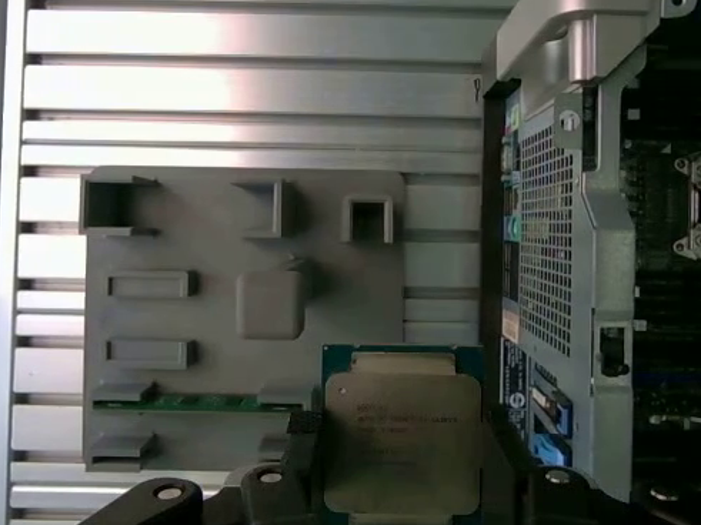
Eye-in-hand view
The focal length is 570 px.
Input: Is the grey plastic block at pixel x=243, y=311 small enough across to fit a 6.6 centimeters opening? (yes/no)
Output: Yes.
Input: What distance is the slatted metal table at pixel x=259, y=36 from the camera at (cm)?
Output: 40.2 centimeters.
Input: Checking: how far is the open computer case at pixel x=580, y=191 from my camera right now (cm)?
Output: 24.4 centimeters.
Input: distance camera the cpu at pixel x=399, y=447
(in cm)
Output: 15.2 centimeters.
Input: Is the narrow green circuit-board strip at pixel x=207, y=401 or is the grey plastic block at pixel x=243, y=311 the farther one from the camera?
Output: The narrow green circuit-board strip.
